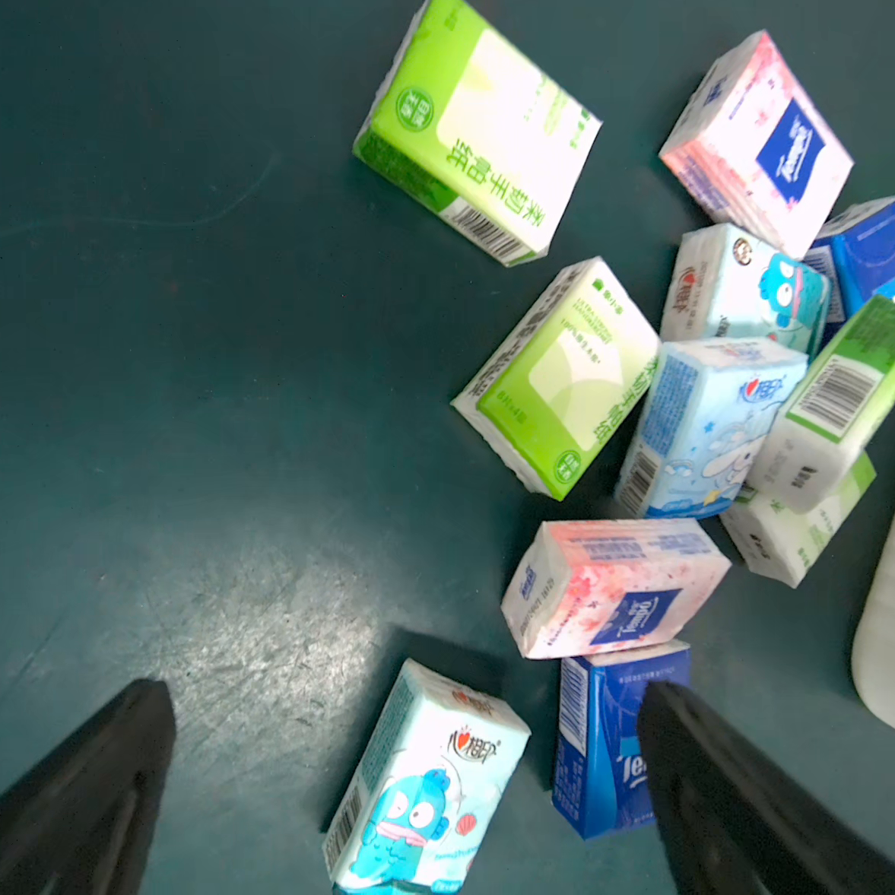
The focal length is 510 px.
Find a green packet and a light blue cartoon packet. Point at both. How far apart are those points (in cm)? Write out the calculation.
Green packet: at (473, 132), depth ≈ 16.7 cm
Light blue cartoon packet: at (448, 741), depth ≈ 18.6 cm
Difference across the image ≈ 19.7 cm
Depth difference = 18.6 - 16.7 = 1.9 cm
Total distance = √(difference across the image² + depth difference²) = √(19.7² + 1.9²) = 19.8 cm
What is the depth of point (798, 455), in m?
0.201
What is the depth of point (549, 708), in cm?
23.1
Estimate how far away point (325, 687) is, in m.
0.196
